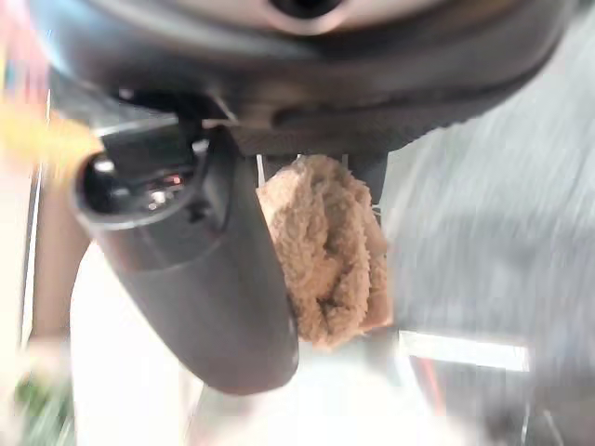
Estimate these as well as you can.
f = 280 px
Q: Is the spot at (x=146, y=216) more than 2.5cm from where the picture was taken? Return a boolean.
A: true
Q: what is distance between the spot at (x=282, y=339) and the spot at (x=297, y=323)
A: 0.9cm
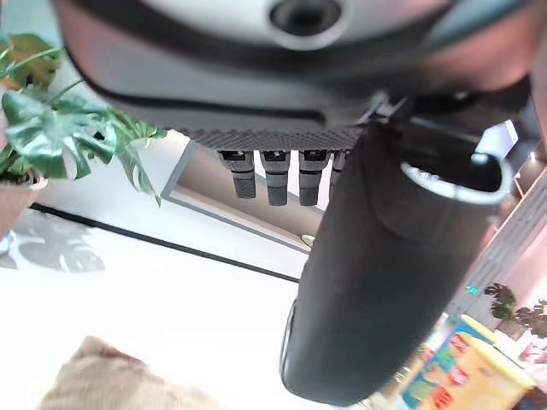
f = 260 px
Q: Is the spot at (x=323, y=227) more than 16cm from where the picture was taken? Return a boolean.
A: false
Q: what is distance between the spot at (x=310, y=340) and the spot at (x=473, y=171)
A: 7.3cm
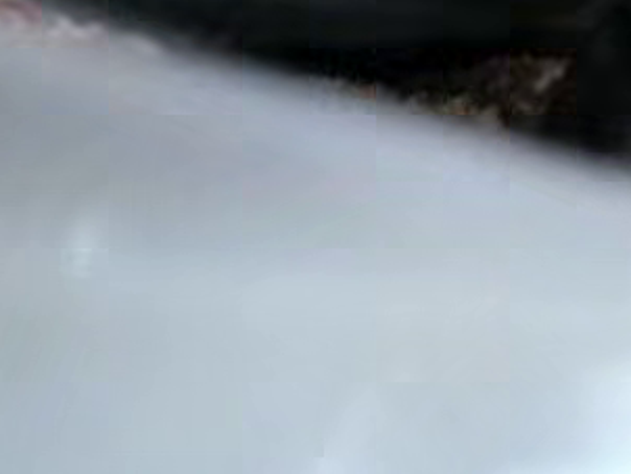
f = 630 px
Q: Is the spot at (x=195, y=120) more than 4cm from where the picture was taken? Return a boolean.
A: true
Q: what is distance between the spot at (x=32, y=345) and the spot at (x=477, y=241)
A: 5.5cm
